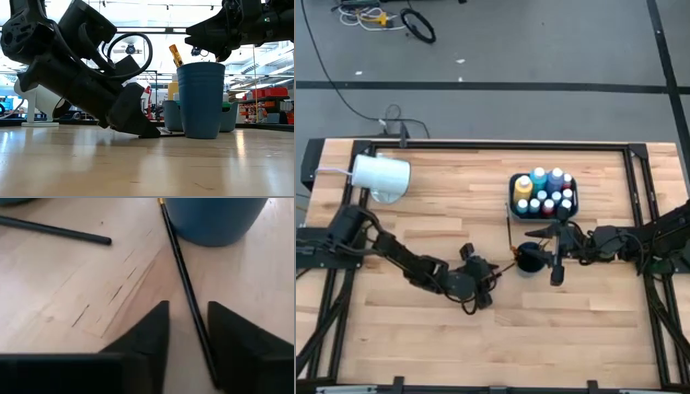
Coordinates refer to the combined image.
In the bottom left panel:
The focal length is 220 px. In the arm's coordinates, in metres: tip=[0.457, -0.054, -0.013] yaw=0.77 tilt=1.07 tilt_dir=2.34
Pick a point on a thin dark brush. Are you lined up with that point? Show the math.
Thin dark brush: at (185, 280)
Where the gripper would land, going straight down: (189, 313)
Offset right in the image ~ -0.002 m
Offset up in the image ~ 0.016 m
Image right, in the arm's axes = (cos(yaw), sin(yaw)) = (cos(0.77), sin(0.77)) = (0.718, 0.696)
Image up, in the arm's axes = (-sin(yaw), cos(yaw)) = (-0.696, 0.718)
Move = offset right * image right + offset up * image up = -0.002 * (0.718, 0.696) + 0.016 * (-0.696, 0.718) = (-0.013, 0.010) m
Goal = tip + move = (0.457, -0.054) + (-0.013, 0.010) = (0.444, -0.044) m
Distance to move = sqrt((-0.013)**2 + 0.010**2) = 0.016 m
Lined up (within 0.02 m)? 0.016 < 0.02, so yes
